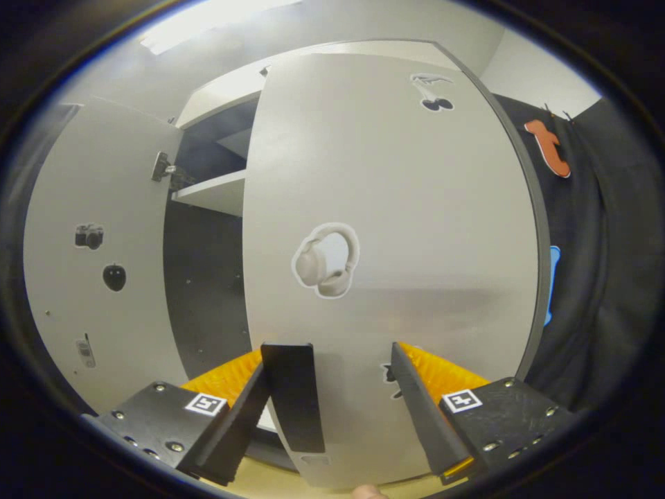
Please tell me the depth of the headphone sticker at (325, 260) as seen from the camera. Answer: about 0.153 metres
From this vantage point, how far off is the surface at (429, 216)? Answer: about 0.144 metres
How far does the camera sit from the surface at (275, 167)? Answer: about 0.166 metres
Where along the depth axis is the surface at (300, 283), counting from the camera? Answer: about 0.154 metres
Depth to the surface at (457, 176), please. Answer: about 0.142 metres
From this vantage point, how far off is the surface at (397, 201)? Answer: about 0.148 metres
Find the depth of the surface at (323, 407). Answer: about 0.141 metres
